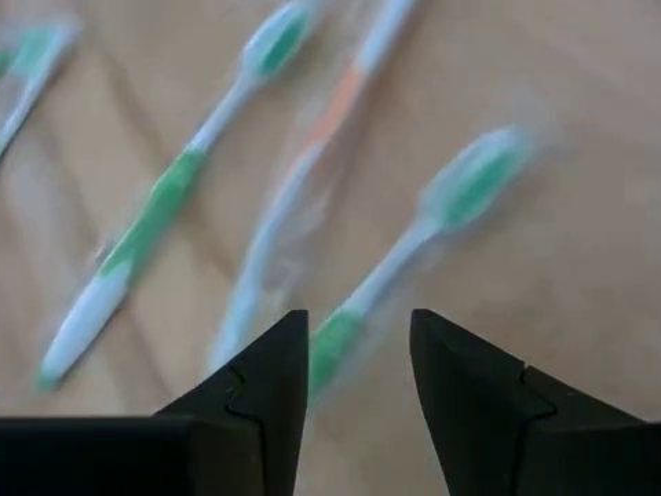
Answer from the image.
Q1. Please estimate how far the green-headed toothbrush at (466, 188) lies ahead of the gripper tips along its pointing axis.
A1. Estimated 3.0 centimeters.

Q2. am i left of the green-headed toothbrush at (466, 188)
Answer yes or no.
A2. Yes.

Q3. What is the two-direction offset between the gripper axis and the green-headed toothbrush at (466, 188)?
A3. It's 3.2 centimeters right and 2.8 centimeters up in the gripper's frame.

